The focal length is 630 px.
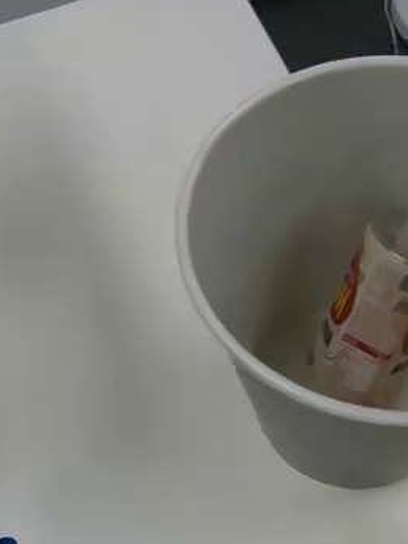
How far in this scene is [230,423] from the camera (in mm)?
484

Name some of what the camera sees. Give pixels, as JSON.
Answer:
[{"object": "gray bin", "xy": [356, 448]}]

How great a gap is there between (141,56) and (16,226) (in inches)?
9.68

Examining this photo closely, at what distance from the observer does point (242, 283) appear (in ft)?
1.357

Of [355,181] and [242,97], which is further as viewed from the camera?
[242,97]

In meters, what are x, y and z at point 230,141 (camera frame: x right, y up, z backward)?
(0.014, 0.067, -0.339)

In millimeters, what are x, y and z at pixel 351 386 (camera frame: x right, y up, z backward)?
(106, -82, -434)

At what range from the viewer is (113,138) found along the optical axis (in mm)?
666

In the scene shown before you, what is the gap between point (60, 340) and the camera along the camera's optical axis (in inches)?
21.46

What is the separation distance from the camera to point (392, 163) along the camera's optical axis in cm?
39.9

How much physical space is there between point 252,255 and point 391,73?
13.5 cm

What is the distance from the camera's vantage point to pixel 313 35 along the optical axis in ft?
6.122

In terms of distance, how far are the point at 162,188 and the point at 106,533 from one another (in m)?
0.325

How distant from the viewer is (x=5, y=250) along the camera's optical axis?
605mm

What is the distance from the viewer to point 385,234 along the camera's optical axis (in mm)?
381

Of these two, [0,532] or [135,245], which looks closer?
[0,532]

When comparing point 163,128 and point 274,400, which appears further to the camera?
point 163,128

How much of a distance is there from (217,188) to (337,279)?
18.1 cm
